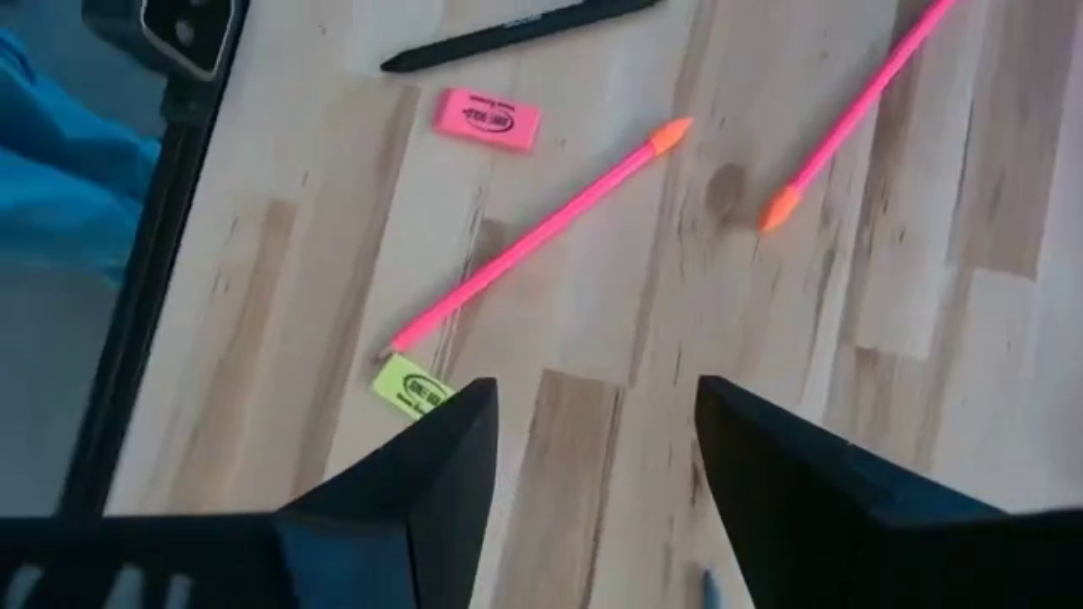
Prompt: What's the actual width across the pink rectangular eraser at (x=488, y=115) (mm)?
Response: I'd put it at 21 mm.

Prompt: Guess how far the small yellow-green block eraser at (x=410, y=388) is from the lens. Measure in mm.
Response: Close to 250 mm.

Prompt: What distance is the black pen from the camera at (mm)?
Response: The depth is 265 mm.

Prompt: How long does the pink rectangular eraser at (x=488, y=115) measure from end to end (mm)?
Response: I'd say 51 mm.

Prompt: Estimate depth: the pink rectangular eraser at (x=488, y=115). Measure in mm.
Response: Around 260 mm.

